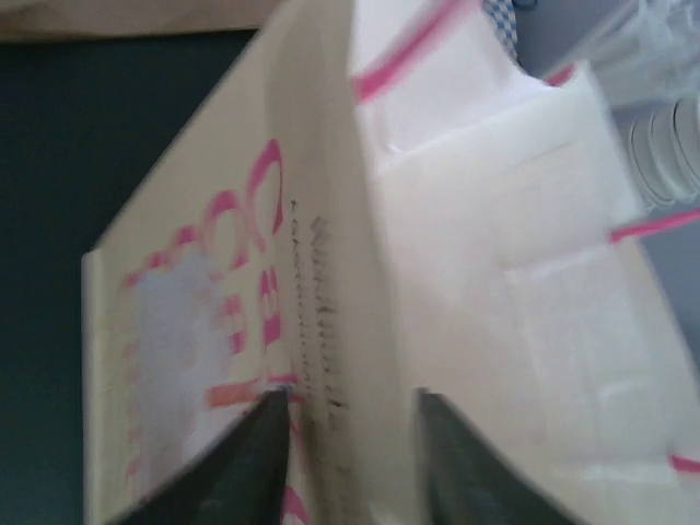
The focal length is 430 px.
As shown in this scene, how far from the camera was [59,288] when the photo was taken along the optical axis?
0.284 m

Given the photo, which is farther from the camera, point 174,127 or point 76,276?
point 174,127

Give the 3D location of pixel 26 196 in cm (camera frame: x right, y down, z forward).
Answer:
(-21.6, -4.6, 28.2)

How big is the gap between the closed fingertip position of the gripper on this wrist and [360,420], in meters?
0.003

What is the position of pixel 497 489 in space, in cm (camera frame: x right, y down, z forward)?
(2.3, 3.6, 6.8)

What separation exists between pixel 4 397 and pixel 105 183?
0.152m

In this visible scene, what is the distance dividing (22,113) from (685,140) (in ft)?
1.640

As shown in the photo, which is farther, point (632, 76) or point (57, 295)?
point (632, 76)

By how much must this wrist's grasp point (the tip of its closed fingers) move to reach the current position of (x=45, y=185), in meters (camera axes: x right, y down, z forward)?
(-0.209, -0.087, 0.193)

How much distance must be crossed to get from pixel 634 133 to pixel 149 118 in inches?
16.29

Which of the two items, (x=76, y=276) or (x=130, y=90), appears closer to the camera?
(x=76, y=276)

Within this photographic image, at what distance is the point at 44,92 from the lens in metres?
0.297

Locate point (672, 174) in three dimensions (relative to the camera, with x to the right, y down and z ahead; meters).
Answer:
(0.273, -0.077, 0.362)

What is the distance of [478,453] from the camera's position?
0.080 m

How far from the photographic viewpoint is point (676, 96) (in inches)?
13.70

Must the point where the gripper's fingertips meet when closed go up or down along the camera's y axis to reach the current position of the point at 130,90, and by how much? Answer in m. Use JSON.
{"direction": "up", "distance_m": 0.167}

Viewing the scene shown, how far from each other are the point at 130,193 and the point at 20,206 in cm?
6.7

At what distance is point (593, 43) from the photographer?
35.4cm

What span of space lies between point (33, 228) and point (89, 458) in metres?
0.156

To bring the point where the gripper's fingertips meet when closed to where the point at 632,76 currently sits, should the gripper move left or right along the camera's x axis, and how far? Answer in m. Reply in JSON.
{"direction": "right", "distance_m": 0.227}

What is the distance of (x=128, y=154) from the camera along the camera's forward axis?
0.318m

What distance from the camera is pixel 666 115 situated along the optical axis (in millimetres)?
364

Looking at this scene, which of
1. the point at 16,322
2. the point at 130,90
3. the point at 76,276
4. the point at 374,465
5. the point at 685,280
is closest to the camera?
the point at 374,465

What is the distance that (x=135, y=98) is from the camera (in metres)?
0.327

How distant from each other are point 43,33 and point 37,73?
0.092 feet

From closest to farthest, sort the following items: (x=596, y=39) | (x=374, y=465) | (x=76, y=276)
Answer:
(x=374, y=465) → (x=76, y=276) → (x=596, y=39)

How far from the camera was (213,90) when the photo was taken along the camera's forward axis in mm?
359
